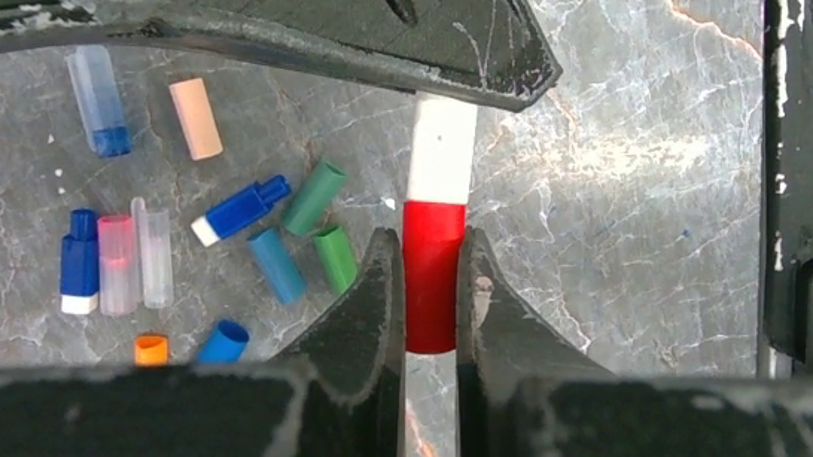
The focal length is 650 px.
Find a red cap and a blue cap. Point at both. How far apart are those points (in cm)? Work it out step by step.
Red cap: at (431, 219), depth ≈ 12.7 cm
Blue cap: at (273, 258), depth ≈ 25.7 cm
Offset in the image plane ≈ 7.1 cm
Depth offset = 25.7 - 12.7 = 13.0 cm
Straight-line distance = √(offset in the image plane² + depth offset²) = √(7.1² + 13.0²) = 14.8 cm
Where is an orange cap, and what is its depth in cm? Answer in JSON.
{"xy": [151, 343], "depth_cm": 26.5}
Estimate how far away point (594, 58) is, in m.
0.262
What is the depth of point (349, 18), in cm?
10.7
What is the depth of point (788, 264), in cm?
28.4
